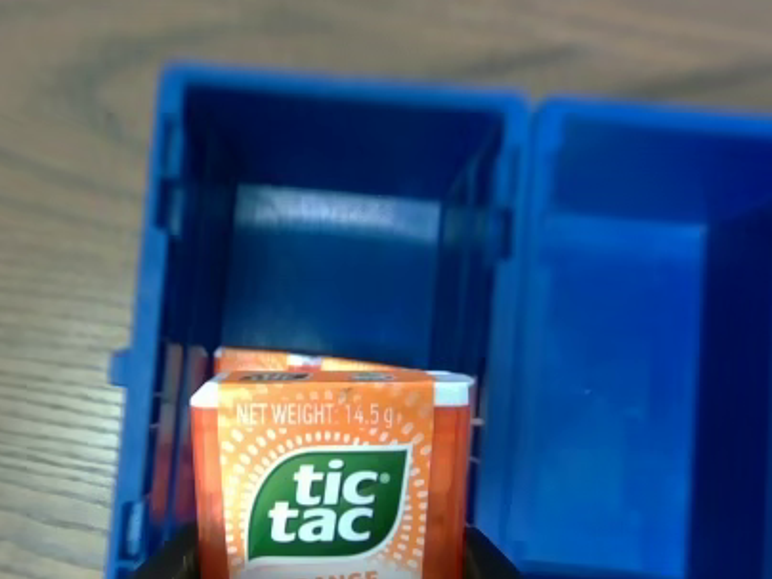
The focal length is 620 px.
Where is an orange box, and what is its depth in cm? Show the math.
Location: (329, 448)
Edges: (199, 524), (463, 524)
Apparent size = 463 - 199 = 264 px
True size ~ 3.5 cm
Distance from the camera = focal length * true size / apparent size = 620 * 3.5 / 264 = 8.2 cm
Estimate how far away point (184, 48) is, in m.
0.253
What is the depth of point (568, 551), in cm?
22.8
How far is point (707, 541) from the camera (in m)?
0.221
